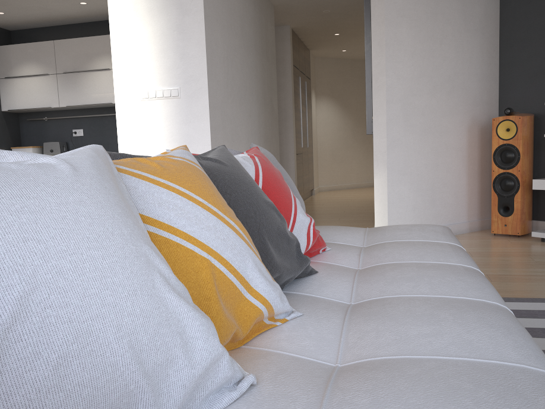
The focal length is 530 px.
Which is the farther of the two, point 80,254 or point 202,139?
point 202,139

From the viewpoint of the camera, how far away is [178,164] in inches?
44.3

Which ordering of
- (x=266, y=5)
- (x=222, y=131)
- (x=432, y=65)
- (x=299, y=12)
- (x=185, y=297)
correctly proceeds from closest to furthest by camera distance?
(x=185, y=297), (x=222, y=131), (x=432, y=65), (x=266, y=5), (x=299, y=12)

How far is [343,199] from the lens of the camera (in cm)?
832

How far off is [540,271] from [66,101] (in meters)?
5.44

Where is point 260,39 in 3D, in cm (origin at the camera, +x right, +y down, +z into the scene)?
(-12, -172, 552)

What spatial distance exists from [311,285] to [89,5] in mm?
5421

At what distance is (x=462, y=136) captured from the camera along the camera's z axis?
469 centimetres

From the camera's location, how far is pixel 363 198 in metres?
8.39

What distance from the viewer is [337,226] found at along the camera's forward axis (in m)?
2.56

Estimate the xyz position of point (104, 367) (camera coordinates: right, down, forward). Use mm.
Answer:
(-195, 189, 603)

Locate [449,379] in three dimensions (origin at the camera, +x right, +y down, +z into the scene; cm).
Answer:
(29, 28, 85)

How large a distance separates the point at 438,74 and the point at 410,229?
2.54m

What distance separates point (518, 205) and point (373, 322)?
12.2 feet

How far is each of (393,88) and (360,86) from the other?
639 centimetres

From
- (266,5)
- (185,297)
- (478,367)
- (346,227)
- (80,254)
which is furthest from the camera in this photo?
(266,5)

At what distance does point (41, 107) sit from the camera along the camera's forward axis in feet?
21.2

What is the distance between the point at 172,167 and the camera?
1.09m

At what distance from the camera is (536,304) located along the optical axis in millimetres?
2597

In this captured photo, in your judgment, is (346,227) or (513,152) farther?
(513,152)

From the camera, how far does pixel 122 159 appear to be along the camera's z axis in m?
1.08

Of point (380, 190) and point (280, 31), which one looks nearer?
point (380, 190)

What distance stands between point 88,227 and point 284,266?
0.78m
